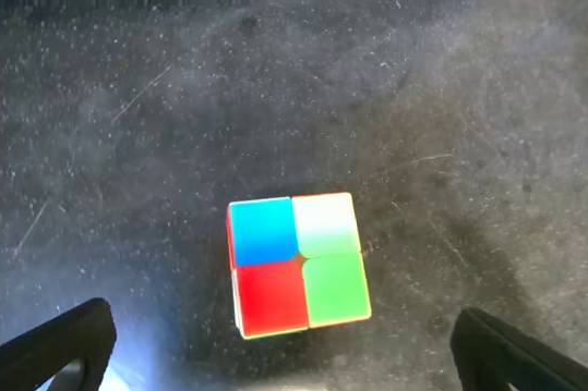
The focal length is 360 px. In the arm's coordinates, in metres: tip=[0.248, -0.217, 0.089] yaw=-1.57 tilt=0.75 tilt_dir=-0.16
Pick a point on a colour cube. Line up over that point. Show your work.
Colour cube: pixel (297, 260)
Spot straight below the gripper: (272, 304)
Error right in the image ≈ 0.009 m
Error up in the image ≈ 0.016 m
Image right, in the arm's axes = (cos(yaw), sin(yaw)) = (cos(-1.57), sin(-1.57)) = (0.001, -1.000)
Image up, in the arm's axes = (-sin(yaw), cos(yaw)) = (1.000, 0.001)
Move = error right * image right + error up * image up = 0.009 * (0.001, -1.000) + 0.016 * (1.000, 0.001) = (0.016, -0.009) m
Goal = tip + move = (0.248, -0.217) + (0.016, -0.009) = (0.264, -0.226) m
Length of the move = sqrt(0.016^2 + (-0.009)^2) = 0.018 m
Lined up before moving (within 0.02 m)? 0.018 < 0.02, so yes
